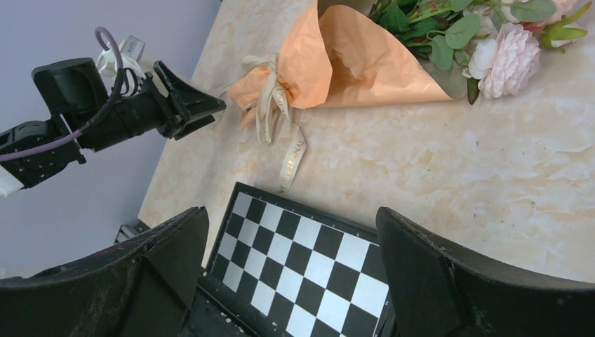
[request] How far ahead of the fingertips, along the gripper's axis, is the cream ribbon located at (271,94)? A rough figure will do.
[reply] Still 0.35 m.
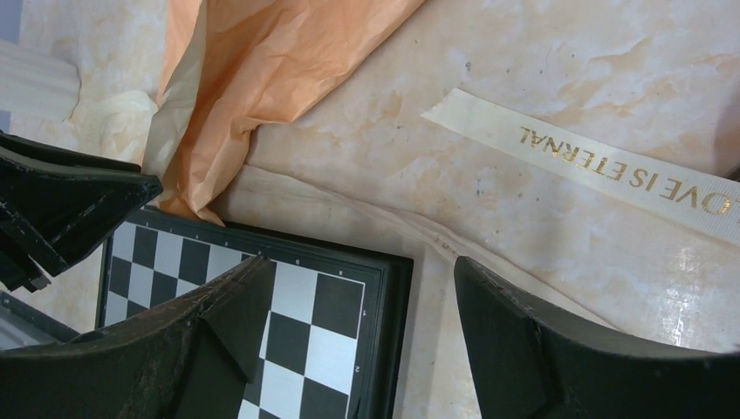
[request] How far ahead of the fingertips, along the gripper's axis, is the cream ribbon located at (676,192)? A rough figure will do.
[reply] Still 0.04 m.
